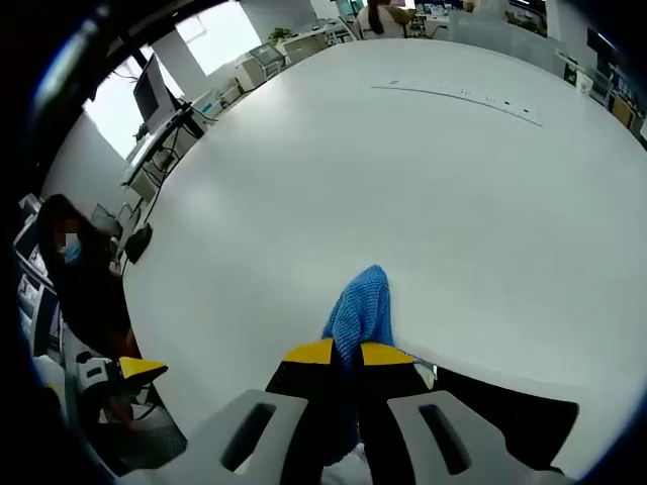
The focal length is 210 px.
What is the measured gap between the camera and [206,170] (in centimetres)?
33.5

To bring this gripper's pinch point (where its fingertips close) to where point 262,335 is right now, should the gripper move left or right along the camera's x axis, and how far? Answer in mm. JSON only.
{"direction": "left", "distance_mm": 70}

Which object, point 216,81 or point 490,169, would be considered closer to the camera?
point 490,169

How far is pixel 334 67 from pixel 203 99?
3893 mm

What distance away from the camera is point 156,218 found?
34.4cm

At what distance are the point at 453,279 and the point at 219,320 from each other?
20.4 centimetres

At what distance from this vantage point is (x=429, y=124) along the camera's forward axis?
217mm

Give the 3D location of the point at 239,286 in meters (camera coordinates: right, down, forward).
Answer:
(-0.090, 0.039, 0.185)

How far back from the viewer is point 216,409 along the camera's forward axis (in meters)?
0.13

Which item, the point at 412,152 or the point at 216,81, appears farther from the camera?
the point at 216,81

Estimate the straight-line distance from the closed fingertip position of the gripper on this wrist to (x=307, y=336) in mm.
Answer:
37

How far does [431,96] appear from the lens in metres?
0.25

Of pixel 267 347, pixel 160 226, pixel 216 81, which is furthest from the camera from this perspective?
pixel 216 81

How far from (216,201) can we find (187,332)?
0.18 meters

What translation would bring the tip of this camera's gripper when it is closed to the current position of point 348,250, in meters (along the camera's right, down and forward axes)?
(0.000, -0.052, 0.042)

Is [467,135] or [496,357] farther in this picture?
[467,135]

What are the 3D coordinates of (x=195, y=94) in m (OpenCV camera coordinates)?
(-2.499, -2.733, 2.490)

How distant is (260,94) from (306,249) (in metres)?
0.59

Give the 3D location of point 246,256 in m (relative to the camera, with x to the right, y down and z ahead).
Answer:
(-0.087, 0.011, 0.199)

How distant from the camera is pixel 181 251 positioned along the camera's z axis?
0.24 meters

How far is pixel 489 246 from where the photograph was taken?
0.440ft

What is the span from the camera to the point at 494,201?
0.15 metres

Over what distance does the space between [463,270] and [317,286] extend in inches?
4.38

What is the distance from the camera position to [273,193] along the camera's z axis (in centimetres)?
23.0

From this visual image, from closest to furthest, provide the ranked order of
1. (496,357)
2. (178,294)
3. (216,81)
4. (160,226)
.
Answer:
(496,357)
(178,294)
(160,226)
(216,81)

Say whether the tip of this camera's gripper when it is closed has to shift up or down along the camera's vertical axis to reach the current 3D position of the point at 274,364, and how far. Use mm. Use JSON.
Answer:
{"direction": "down", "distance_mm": 37}

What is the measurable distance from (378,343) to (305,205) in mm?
145
